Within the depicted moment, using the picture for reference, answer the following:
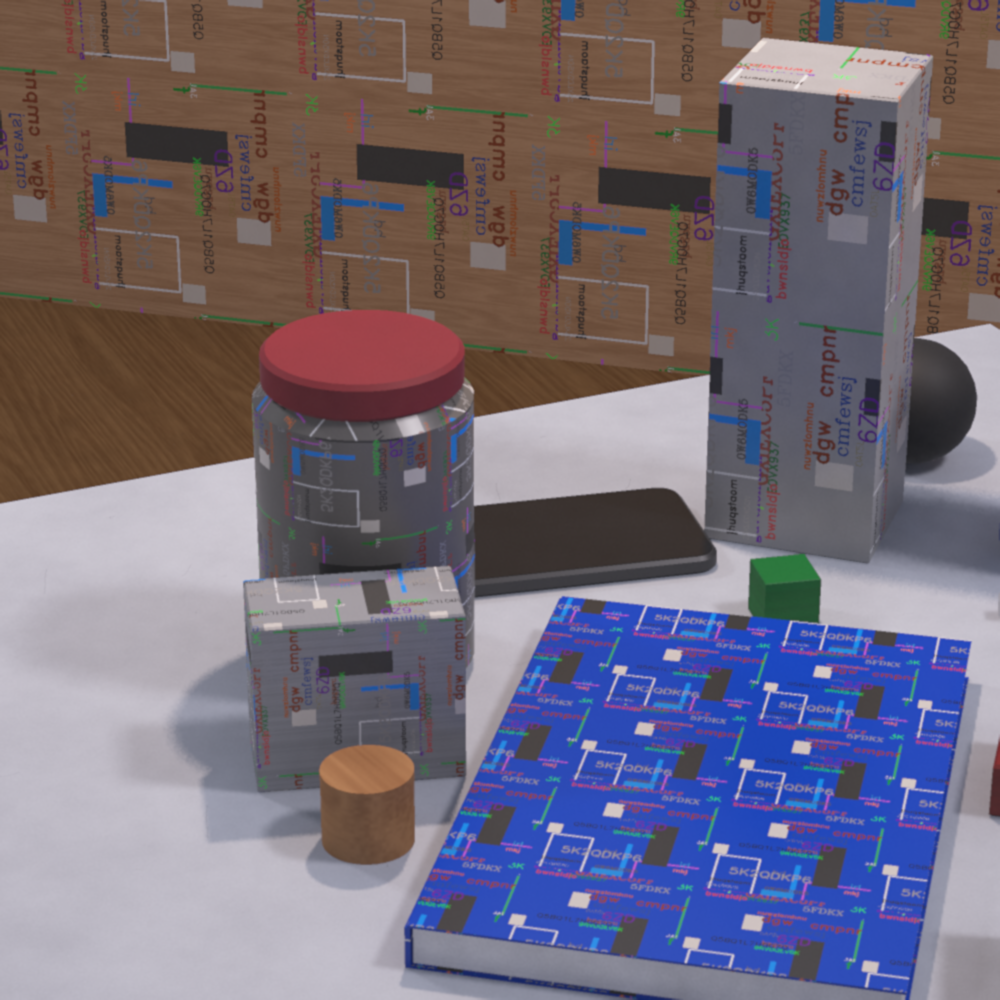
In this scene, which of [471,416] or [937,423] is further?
[937,423]

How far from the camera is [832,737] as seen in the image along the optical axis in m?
1.050

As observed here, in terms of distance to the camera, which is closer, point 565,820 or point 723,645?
point 565,820

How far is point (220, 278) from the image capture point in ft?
12.850

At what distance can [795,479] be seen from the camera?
1208 mm

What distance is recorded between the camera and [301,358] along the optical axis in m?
1.067

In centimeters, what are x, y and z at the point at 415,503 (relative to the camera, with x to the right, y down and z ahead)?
(-3.1, 0.1, 106.6)

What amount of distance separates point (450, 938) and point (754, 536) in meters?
0.337

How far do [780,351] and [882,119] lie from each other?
0.362 ft

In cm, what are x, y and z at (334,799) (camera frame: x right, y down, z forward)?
(-5.7, 10.4, 99.7)

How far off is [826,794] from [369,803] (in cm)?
16.2

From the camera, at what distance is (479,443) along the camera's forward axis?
1324 mm

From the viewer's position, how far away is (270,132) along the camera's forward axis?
12.478 ft

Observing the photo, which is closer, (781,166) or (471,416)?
(471,416)

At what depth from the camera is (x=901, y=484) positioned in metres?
1.257

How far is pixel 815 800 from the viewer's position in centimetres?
101.0

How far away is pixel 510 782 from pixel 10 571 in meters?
0.289
